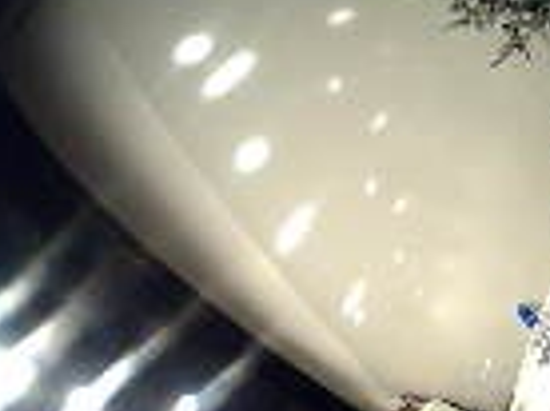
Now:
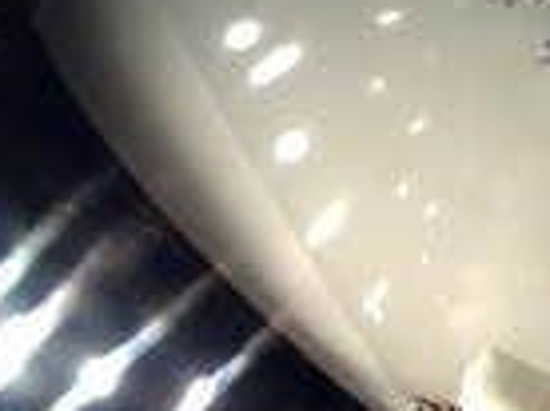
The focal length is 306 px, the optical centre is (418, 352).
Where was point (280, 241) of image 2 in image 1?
[248, 251]
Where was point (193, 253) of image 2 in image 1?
[165, 272]
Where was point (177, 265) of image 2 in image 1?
[150, 285]
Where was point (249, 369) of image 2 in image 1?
[231, 385]
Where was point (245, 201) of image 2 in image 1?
[207, 214]
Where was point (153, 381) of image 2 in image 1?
[139, 404]
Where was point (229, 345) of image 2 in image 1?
[210, 360]
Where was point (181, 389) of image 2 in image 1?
[167, 409]
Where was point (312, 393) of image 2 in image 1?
[300, 400]
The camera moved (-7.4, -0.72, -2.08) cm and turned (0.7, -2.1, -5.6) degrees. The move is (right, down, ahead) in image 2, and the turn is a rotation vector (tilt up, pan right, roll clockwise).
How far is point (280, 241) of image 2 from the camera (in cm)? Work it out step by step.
Match in image 1: (248, 251)
Lens distortion: too large to triangulate
Depth by eye ≈ 187.8 cm
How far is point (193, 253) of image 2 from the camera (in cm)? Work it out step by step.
Match in image 1: (165, 272)
Lens distortion: too large to triangulate
Depth by eye ≈ 267.7 cm
